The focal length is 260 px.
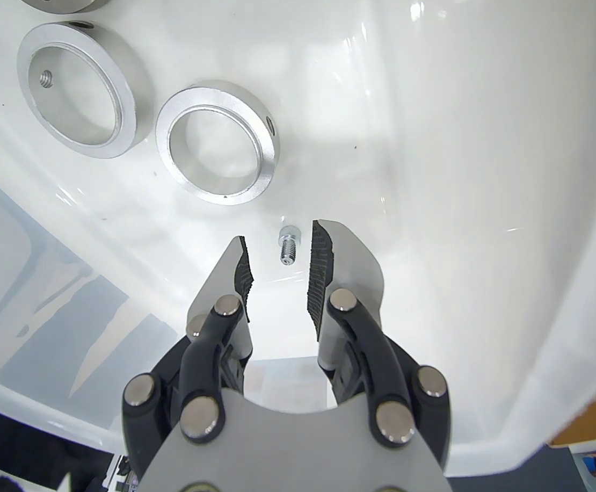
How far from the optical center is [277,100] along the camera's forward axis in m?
0.102

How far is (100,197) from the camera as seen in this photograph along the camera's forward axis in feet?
0.467

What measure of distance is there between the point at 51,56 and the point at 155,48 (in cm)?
4.1

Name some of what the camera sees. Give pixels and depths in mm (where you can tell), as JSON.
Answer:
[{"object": "clear tray", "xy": [560, 237]}, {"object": "tiny silver bolt", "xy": [288, 245], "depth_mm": 140}, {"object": "silver ring", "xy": [213, 92]}]

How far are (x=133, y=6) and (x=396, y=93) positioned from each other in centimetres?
9.9

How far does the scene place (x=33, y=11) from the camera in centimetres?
8.4

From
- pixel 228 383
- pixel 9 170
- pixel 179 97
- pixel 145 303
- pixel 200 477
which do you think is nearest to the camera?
pixel 200 477

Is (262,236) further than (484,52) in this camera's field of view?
Yes

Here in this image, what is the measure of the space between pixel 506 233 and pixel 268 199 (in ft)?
0.426

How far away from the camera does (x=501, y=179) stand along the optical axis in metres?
0.114

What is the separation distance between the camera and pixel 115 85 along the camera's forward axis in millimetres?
90

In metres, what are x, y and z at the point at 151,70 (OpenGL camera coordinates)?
(-0.058, 0.069, -0.098)

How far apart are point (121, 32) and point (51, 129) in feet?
0.164

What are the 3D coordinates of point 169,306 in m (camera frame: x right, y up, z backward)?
(-0.108, -0.049, -0.214)

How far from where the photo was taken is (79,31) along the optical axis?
79 millimetres

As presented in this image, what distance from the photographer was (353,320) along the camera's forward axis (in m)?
0.080

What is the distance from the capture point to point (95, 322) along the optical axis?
0.692 feet

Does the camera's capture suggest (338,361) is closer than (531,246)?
Yes
